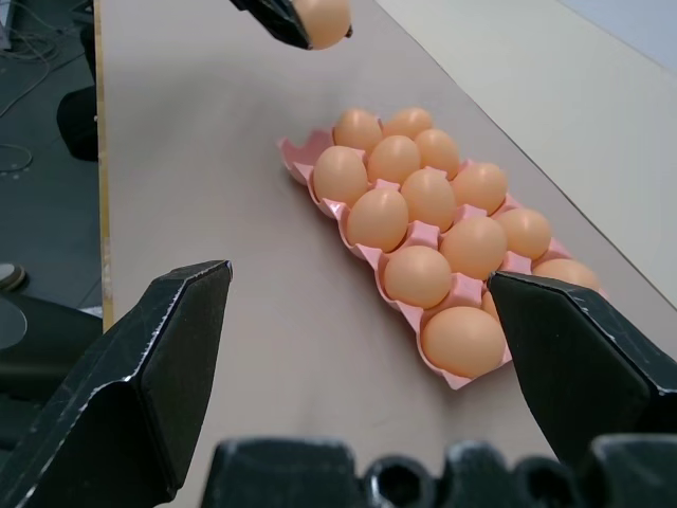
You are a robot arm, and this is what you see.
Prompt: please estimate depth for the spot at pixel (408, 216)
A) 0.16 meters
B) 0.29 meters
C) 0.05 meters
D) 0.09 meters
Response: B

Prompt: Where along the depth axis is the spot at pixel (339, 267), counting from the camera?
A) 0.29 meters
B) 0.15 meters
Response: A

Prompt: Who is nearer to the camera, the spot at pixel (201, 314) or the spot at pixel (550, 236)?
A) the spot at pixel (550, 236)
B) the spot at pixel (201, 314)
Response: B

Prompt: The spot at pixel (580, 283) and the spot at pixel (408, 216): distance?
A) 0.11 meters
B) 0.08 meters
Response: A

Prompt: Tell me: the spot at pixel (585, 261) or the spot at pixel (479, 94), which is nearer the camera?
A) the spot at pixel (585, 261)
B) the spot at pixel (479, 94)
Response: A

Prompt: So how far away from us is the spot at pixel (580, 283) in this picture?
A) 0.41 meters
B) 0.16 meters
C) 0.26 meters
Response: C

